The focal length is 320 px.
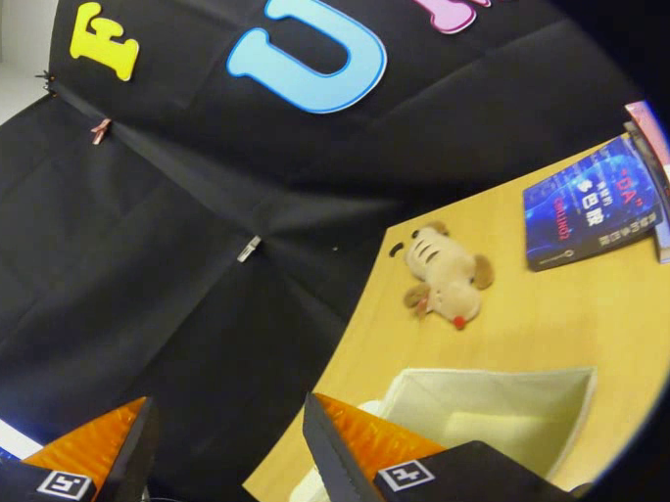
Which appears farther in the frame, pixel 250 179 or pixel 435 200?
pixel 250 179

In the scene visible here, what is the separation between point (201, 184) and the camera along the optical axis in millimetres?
1023

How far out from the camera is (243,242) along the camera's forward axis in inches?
41.91

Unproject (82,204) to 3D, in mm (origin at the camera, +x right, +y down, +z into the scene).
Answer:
(-809, -201, 810)

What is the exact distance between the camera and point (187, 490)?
2.057ft

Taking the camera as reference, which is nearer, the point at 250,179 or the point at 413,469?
the point at 413,469

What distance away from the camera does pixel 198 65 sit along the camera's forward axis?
0.685 m

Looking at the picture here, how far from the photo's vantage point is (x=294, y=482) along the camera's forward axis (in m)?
0.397

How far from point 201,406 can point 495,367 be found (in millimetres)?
782

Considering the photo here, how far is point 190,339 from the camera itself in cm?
82.7

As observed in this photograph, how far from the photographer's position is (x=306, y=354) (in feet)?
3.282

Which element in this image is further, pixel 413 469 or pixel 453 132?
pixel 453 132

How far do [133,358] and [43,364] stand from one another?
10.52 inches

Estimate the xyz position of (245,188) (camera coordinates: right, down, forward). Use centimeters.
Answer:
(-28.6, -24.1, 101.5)

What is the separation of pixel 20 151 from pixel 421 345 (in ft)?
4.892

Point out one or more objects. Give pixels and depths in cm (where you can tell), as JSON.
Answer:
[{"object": "wooden table", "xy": [583, 316]}, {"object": "plush toy", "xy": [445, 276], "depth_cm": 50.8}]

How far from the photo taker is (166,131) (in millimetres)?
942

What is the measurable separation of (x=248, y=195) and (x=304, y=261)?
12.55 inches
